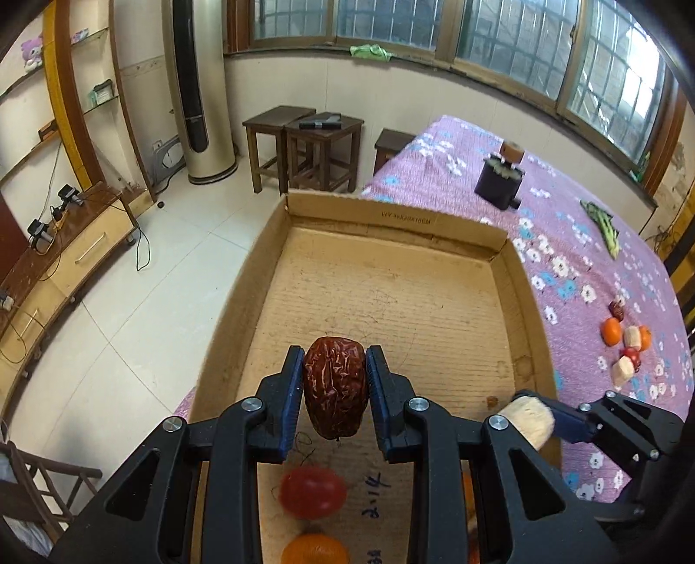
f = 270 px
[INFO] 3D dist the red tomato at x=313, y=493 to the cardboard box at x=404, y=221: 20 cm
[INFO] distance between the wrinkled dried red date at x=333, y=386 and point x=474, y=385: 11 cm
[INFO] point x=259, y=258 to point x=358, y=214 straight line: 9 cm
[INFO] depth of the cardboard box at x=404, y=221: 21 cm
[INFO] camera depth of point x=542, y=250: 25 cm
